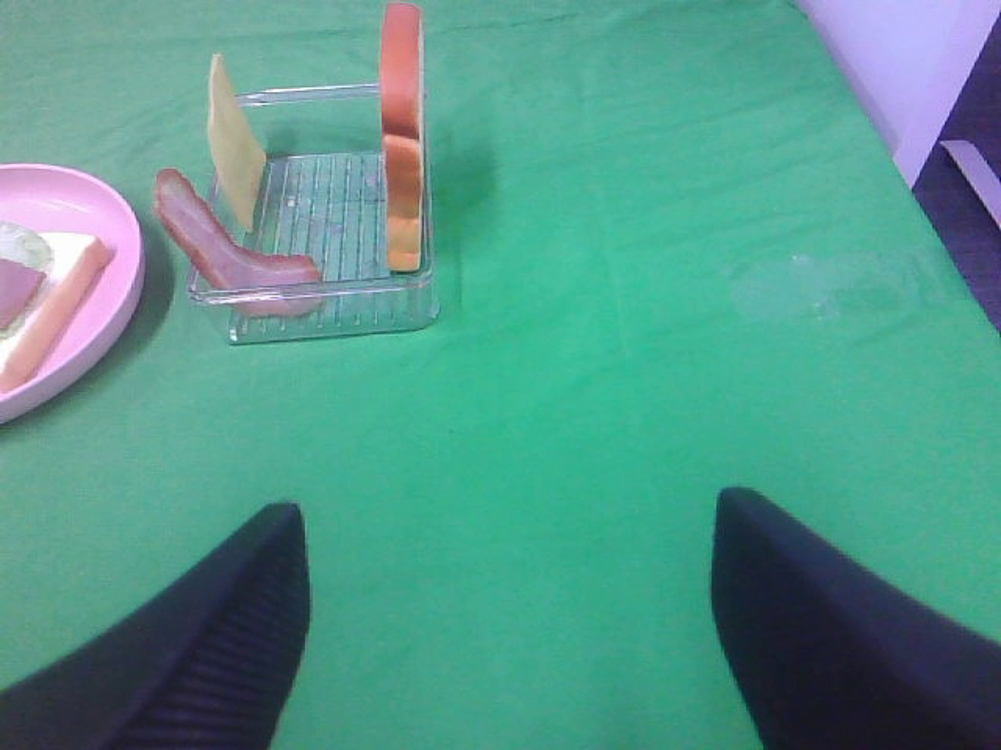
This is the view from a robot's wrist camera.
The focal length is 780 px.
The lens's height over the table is 14 inches.
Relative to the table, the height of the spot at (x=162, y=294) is 0 inches.
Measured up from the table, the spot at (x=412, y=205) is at 2 inches.
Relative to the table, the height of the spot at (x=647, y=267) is 0 inches.
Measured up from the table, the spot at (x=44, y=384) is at 1 inch.
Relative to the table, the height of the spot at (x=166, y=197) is 3 inches.
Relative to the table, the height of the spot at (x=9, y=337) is 1 inch.
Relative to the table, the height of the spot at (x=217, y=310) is 1 inch.
